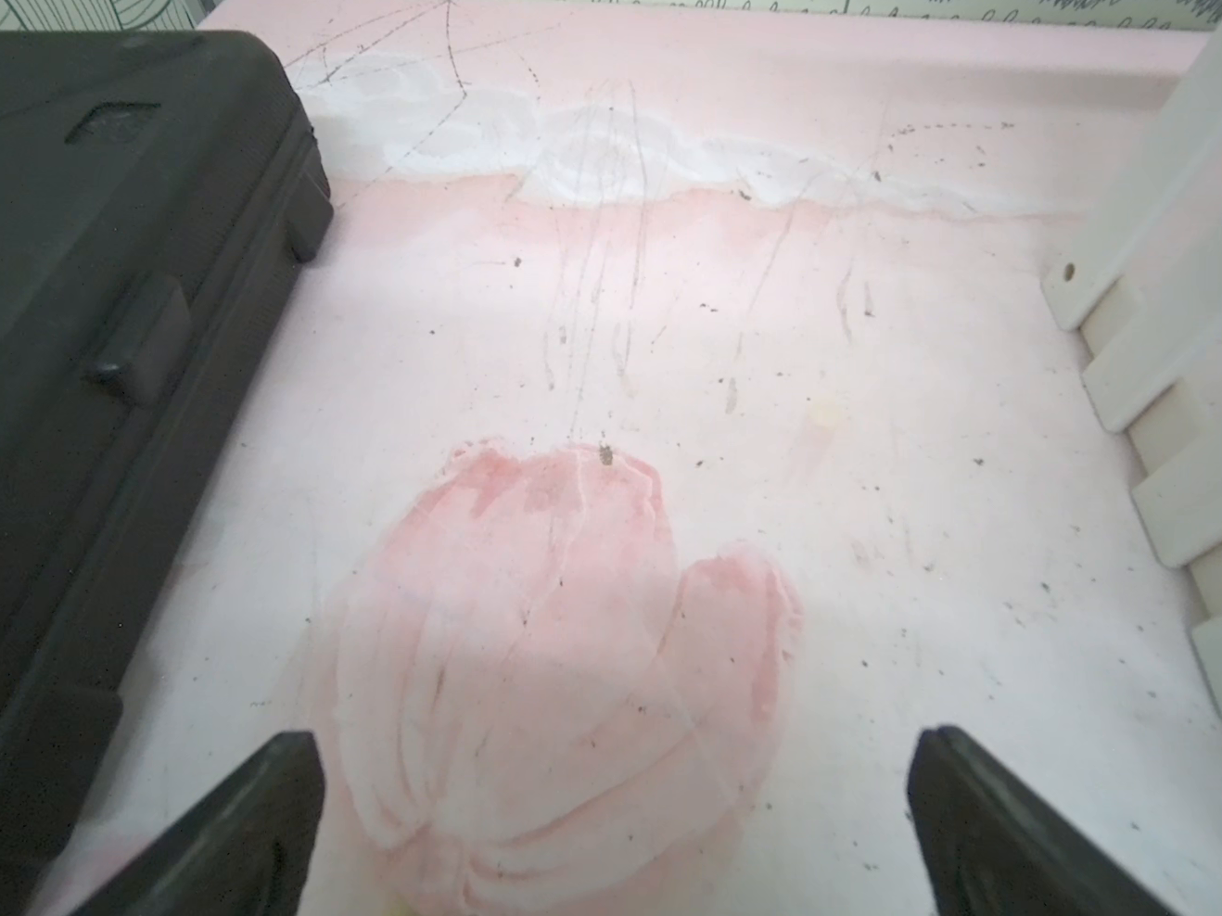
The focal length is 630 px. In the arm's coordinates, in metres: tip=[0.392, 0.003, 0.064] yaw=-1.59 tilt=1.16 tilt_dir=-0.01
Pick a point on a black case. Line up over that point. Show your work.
Black case: at (31, 220)
Going straight down, the gripper lands at: (624, 822)
Offset right in the picture ~ -0.136 m
Offset up in the picture ~ 0.103 m
Picture right, in the arm's axes = (cos(yaw), sin(yaw)) = (cos(-1.59), sin(-1.59)) = (-0.019, -1.000)
Picture up, in the arm's axes = (-sin(yaw), cos(yaw)) = (1.000, -0.019)
Move = offset right * picture right + offset up * picture up = -0.136 * (-0.019, -1.000) + 0.103 * (1.000, -0.019) = (0.106, 0.134) m
Target = tip + move = (0.392, 0.003) + (0.106, 0.134) = (0.498, 0.137) m
Distance to move = sqrt(0.106**2 + 0.134**2) = 0.171 m
Lined up before moving (within 0.02 m)? 0.171 >= 0.02, so no
